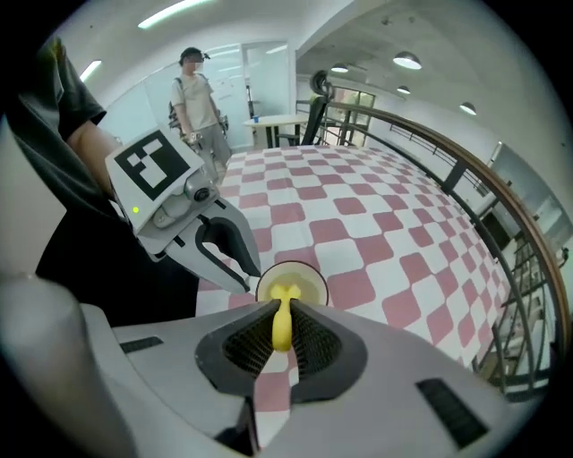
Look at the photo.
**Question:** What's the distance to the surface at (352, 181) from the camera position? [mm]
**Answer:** Approx. 420 millimetres

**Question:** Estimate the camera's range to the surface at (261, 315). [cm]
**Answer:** Approx. 8.2 centimetres

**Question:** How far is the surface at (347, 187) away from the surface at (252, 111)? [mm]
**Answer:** Approx. 3429 millimetres

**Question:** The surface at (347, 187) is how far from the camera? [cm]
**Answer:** Approx. 39.7 centimetres

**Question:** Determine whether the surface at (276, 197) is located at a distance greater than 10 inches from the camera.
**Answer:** Yes

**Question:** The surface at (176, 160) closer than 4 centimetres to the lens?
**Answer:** No

